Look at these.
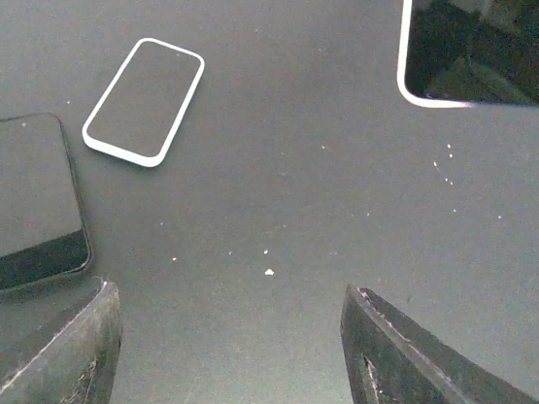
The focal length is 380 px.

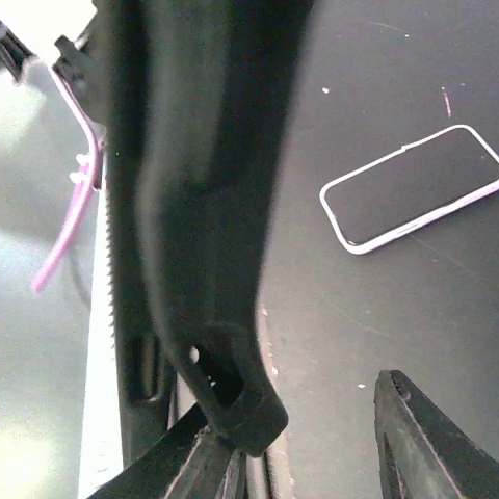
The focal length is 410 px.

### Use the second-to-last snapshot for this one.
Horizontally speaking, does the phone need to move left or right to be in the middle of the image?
Right

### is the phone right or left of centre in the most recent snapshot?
Right

